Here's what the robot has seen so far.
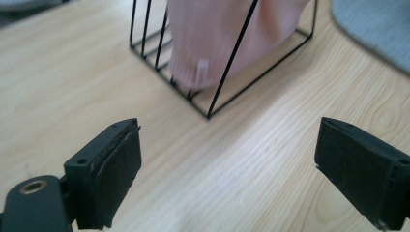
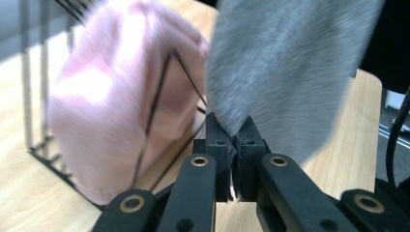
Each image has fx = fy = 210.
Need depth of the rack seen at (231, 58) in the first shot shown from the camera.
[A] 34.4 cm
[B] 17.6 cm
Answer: B
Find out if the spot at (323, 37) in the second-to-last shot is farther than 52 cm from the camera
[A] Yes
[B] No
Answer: B
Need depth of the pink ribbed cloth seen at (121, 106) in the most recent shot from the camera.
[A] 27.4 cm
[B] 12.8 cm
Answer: B
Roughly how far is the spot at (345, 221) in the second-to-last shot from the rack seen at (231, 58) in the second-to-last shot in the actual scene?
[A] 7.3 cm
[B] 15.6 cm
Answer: B
